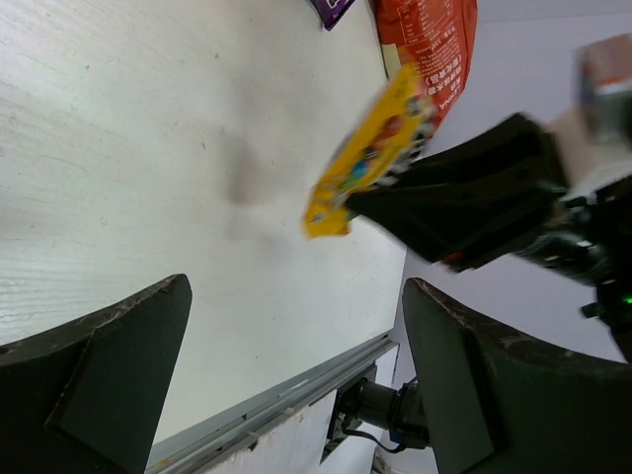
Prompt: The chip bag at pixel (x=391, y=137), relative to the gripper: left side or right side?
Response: right

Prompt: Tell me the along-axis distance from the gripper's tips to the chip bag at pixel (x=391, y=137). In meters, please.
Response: approximately 0.11 m

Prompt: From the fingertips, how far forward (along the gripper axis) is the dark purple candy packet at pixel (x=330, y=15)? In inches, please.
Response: approximately 11 in

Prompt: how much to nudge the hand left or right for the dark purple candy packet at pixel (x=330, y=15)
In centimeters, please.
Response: right: 2 cm

